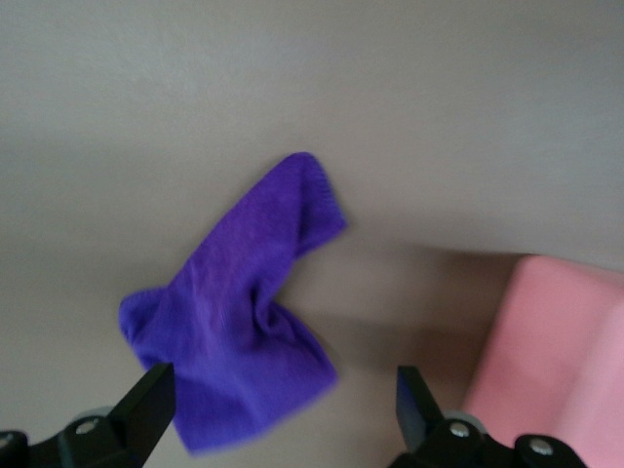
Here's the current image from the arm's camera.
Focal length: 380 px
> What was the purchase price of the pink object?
The photo cannot show that.
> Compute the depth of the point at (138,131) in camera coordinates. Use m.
Estimated at 0.246 meters.
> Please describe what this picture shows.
A crumpled purple cloth lies on a plain, light greyish surface beside a pink object with smooth sides, with two black gripper fingers visible at the bottom edge.
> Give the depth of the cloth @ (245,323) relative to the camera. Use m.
Depth: 0.235 meters.
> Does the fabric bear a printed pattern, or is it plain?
The fabric is plain, with no printed pattern visible.
